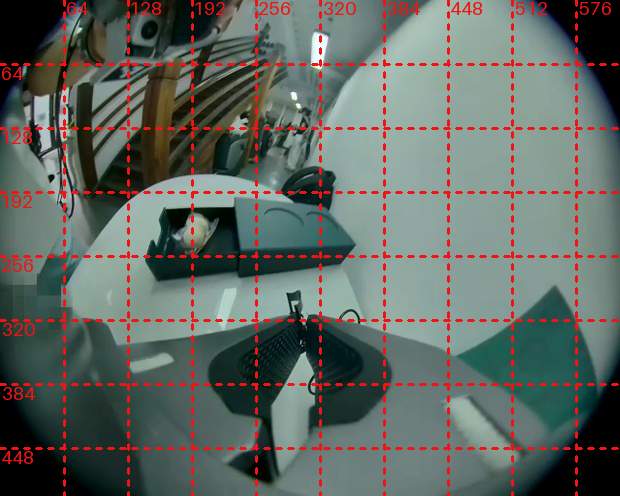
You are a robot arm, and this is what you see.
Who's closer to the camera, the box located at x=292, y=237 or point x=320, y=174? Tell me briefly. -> Should be the box located at x=292, y=237.
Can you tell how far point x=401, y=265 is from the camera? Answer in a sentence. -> The camera is 22.3 cm from point x=401, y=265.
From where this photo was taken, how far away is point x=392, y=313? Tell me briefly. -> About 20.7 cm from the camera.
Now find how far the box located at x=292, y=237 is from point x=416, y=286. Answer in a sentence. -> I get 21.2 cm.
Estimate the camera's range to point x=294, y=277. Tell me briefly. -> 27.1 cm or so.
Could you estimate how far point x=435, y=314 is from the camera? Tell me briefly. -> About 14.1 cm.
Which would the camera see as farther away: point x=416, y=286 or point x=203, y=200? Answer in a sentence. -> It's point x=203, y=200.
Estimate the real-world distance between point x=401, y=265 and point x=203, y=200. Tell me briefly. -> About 48.6 cm, straight-line.
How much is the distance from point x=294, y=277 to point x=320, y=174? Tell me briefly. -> 55.1 cm
